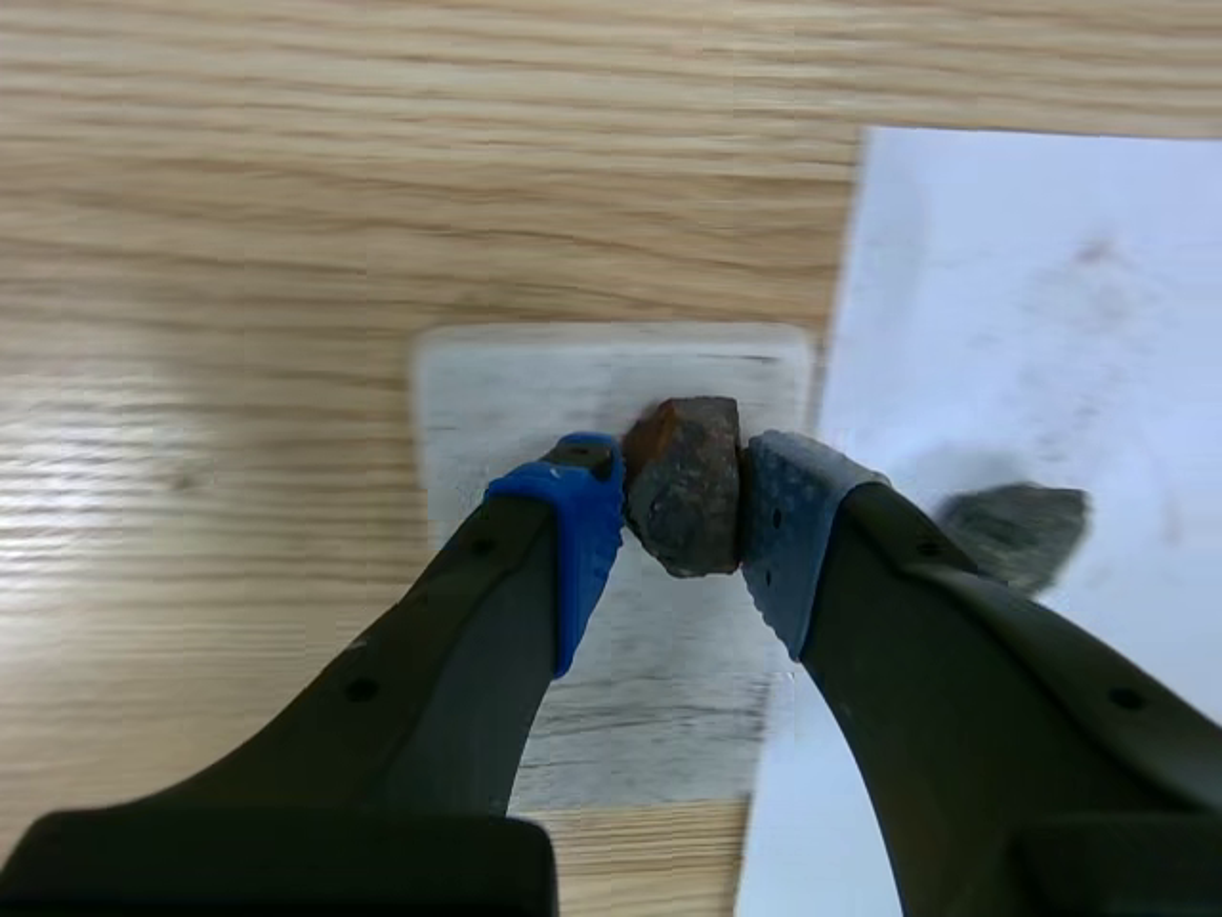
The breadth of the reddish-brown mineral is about 2 cm.
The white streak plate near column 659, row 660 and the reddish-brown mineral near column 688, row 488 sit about 3 cm from each other.
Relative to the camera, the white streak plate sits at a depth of 14 cm.
